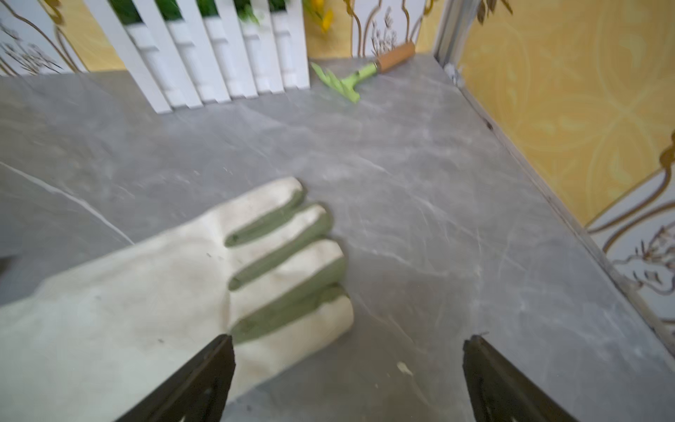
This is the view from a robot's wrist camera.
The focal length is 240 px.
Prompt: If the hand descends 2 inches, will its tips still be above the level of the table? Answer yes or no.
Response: Yes.

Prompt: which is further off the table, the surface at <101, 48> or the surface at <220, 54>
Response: surface at <220, 54>

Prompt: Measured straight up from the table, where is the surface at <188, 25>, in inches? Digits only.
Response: 3.6

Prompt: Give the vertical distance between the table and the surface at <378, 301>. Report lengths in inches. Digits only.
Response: 0.0

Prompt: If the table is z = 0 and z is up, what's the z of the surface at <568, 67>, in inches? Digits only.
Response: 3.0

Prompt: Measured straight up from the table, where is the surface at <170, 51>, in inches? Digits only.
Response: 2.7

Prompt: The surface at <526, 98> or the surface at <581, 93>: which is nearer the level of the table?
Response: surface at <526, 98>

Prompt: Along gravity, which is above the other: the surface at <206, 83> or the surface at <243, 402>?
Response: surface at <206, 83>

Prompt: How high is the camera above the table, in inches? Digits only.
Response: 7.4

